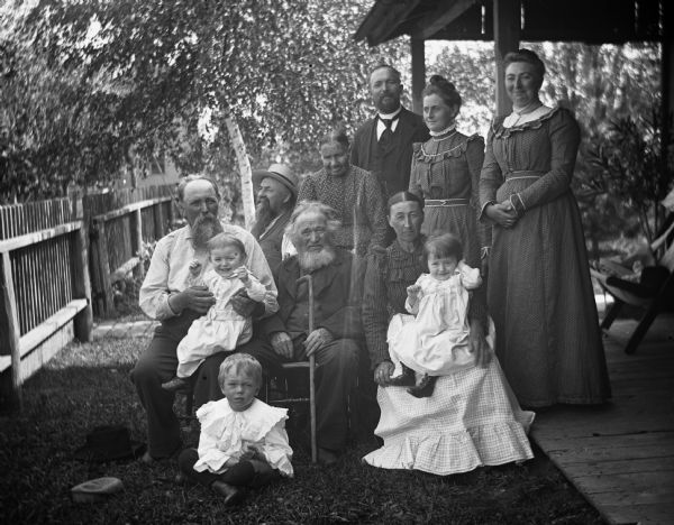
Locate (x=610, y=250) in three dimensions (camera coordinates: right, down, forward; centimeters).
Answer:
(438, -19, 1279)

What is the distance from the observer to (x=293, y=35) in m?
10.4

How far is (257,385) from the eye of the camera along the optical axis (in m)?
4.08

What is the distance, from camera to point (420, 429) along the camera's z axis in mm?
4320

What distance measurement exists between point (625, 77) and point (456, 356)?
1041cm

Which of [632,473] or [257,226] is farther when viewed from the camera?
[257,226]

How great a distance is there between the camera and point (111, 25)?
8.62 meters

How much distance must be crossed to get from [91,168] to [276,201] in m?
4.62

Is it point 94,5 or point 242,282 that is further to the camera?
point 94,5

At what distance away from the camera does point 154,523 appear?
3.76 meters

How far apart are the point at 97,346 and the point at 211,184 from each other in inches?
149

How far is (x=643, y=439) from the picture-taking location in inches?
164

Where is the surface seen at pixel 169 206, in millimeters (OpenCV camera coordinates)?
(-2956, -979, 14055)

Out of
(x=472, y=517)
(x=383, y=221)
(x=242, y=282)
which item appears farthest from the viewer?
(x=383, y=221)

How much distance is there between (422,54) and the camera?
850 cm

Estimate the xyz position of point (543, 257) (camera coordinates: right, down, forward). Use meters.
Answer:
(1.18, -0.03, 4.57)

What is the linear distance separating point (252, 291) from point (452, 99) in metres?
1.74

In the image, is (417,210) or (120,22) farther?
(120,22)

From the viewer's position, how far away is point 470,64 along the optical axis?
1495 cm

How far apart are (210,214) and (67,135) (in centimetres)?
466

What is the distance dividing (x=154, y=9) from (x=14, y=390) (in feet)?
17.0

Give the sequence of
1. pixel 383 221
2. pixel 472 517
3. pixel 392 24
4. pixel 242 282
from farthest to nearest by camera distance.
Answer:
pixel 392 24 → pixel 383 221 → pixel 242 282 → pixel 472 517

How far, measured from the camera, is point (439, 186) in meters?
5.02
